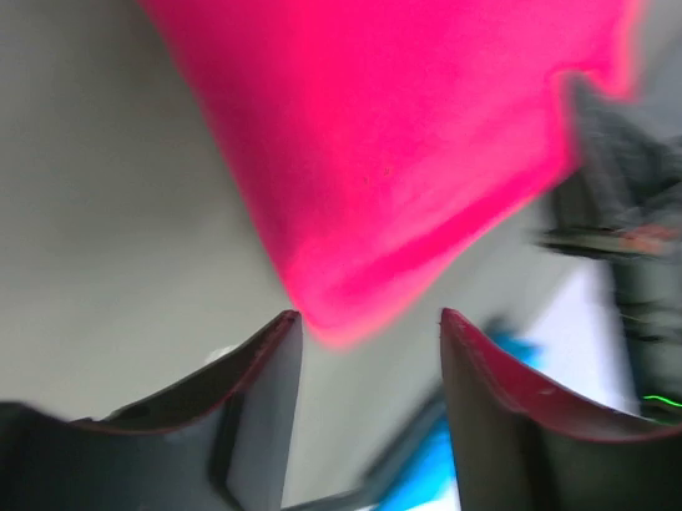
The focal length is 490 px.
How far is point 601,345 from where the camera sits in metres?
0.668

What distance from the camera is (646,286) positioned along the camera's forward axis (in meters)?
0.255

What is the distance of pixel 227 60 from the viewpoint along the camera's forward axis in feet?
0.449

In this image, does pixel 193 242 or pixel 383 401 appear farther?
pixel 383 401

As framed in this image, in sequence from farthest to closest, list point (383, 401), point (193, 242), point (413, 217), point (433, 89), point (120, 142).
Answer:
1. point (383, 401)
2. point (413, 217)
3. point (433, 89)
4. point (193, 242)
5. point (120, 142)

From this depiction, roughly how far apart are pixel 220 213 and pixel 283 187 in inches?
1.02

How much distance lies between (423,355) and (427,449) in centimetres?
12.5

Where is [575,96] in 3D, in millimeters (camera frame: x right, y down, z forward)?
(119, -81, 241)

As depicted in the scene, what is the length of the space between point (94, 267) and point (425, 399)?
0.411 meters

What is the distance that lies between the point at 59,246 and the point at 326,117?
0.302 feet

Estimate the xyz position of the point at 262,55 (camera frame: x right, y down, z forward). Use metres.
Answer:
(-0.023, -0.059, 0.143)

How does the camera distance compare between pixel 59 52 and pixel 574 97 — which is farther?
pixel 574 97

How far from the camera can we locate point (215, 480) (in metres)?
0.070

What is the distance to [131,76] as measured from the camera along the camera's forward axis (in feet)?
0.394

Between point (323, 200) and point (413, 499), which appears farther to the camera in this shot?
point (413, 499)

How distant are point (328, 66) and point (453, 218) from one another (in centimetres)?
12.2

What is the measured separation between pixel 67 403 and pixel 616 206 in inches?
9.72

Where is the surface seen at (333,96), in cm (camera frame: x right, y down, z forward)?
(-0.2, -5.5, 16.8)

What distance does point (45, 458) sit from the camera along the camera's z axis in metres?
0.040

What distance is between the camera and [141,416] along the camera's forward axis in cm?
7.0

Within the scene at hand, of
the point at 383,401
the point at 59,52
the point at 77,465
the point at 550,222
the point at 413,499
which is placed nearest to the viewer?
the point at 77,465

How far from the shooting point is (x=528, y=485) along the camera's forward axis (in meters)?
0.062

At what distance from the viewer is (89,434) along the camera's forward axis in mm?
44
